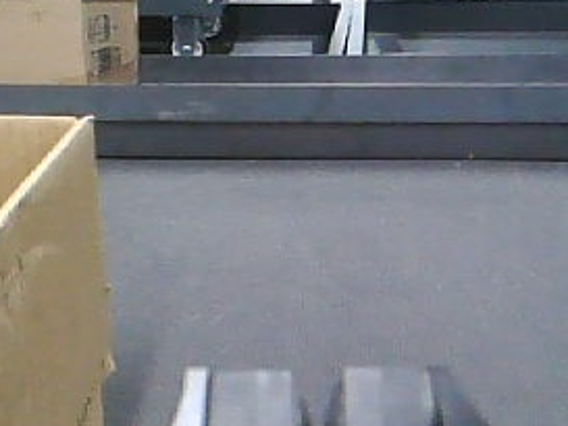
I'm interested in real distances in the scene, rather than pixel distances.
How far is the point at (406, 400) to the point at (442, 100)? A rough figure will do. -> 35 inches
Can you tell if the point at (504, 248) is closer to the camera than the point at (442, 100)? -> Yep
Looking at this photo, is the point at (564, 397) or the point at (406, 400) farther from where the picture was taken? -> The point at (564, 397)
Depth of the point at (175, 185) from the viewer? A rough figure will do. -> 38 inches
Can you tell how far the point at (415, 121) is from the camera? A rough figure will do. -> 39 inches
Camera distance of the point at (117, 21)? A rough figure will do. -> 45 inches
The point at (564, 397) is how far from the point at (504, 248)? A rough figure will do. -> 8 inches
